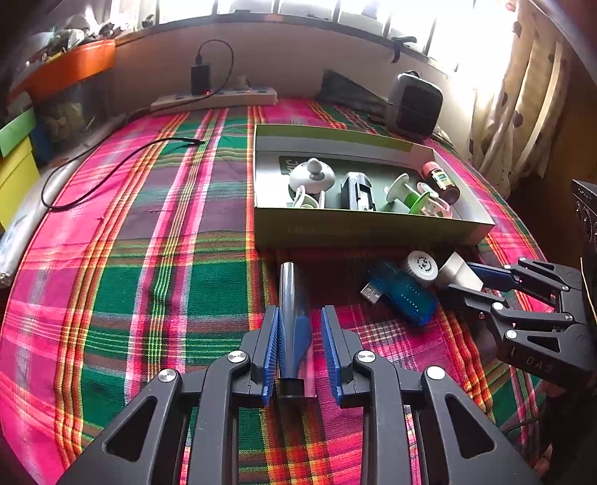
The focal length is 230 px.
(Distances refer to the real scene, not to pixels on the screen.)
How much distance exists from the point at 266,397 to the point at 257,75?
22.74 inches

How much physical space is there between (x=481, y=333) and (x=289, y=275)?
0.534 feet

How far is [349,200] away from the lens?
17.3 centimetres

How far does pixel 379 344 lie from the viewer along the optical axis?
0.125 meters

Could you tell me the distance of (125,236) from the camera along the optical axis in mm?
147

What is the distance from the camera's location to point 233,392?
64 mm

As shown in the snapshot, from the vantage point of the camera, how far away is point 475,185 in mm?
318

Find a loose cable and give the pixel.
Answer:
(115, 169)

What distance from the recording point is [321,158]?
24.8cm

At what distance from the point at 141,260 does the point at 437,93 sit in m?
0.532

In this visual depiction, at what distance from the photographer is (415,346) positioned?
4.96 inches

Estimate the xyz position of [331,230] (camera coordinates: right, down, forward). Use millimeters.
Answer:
(22, -16, 152)

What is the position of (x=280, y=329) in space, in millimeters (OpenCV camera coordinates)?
(-9, 37, 108)

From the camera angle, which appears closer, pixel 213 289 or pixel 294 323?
pixel 294 323

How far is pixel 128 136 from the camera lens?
264mm

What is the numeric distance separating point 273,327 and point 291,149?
0.685 ft

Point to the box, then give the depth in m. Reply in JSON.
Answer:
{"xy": [365, 231], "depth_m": 0.158}

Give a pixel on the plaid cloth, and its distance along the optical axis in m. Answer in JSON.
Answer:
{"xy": [157, 261], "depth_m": 0.139}

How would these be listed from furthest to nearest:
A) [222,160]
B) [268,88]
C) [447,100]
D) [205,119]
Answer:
1. [447,100]
2. [268,88]
3. [205,119]
4. [222,160]

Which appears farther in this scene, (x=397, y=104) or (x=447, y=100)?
(x=447, y=100)
